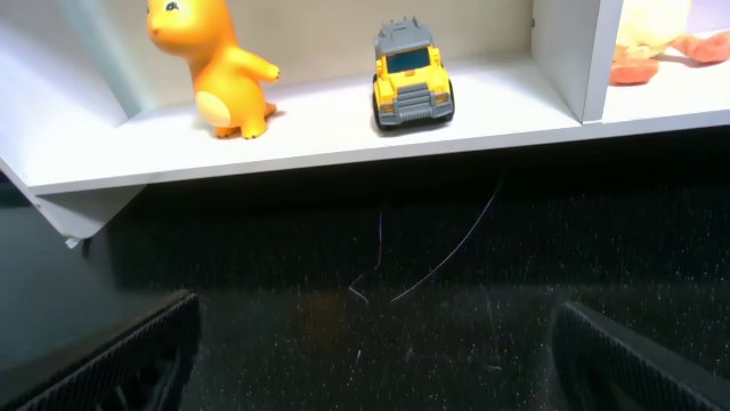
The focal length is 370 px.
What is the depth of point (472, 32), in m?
0.412
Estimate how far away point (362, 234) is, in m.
0.352
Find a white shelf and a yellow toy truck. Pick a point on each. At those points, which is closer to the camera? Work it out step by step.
White shelf: pixel (343, 154), depth ≈ 30.5 cm
Yellow toy truck: pixel (411, 78), depth ≈ 27.6 cm
Comparison: 27.6 < 30.5
Closer to the camera: yellow toy truck
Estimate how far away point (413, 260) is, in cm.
31.2
